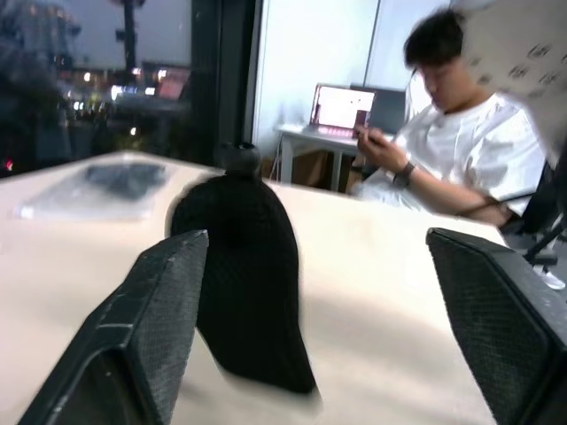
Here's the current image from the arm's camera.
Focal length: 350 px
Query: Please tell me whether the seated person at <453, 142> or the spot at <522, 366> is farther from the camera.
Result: The seated person at <453, 142>
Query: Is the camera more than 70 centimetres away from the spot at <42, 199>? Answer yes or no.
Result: No
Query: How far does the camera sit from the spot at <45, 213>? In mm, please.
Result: 489 millimetres
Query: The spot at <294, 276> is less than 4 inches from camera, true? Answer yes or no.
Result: No
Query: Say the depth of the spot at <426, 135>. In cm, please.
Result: 94.9 centimetres
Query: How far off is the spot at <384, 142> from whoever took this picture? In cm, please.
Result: 87.8 centimetres
